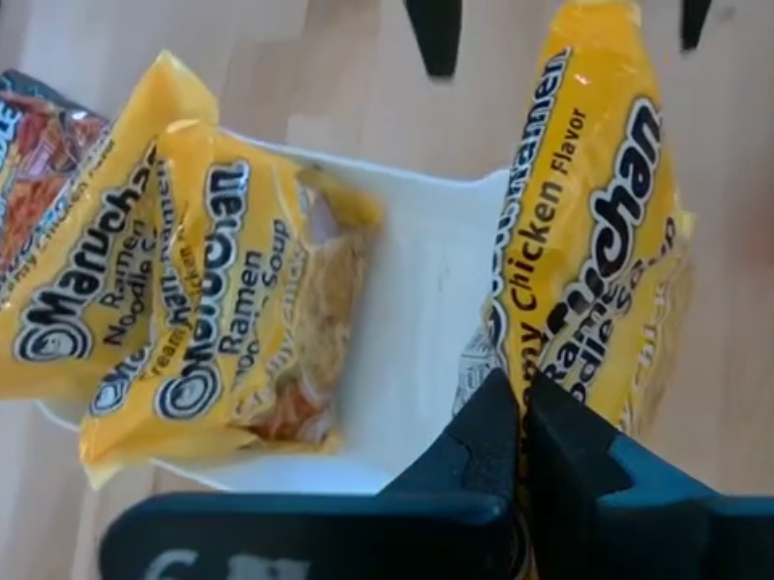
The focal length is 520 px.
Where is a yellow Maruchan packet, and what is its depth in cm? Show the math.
Position in the image: (223, 389)
Endpoints: (199, 457), (279, 155)
Span in pixels = √((279 − 199)² + (457 − 155)²) = 312 px
Physical span ≈ 12.0 cm
Distance = focal length × physical span / span in pixels = 520 × 12.0 / 312 = 20.0 cm
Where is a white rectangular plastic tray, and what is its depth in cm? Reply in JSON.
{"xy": [428, 284], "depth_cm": 26.3}
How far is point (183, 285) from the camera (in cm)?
18.9
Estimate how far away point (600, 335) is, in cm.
11.4
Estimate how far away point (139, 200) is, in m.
0.194
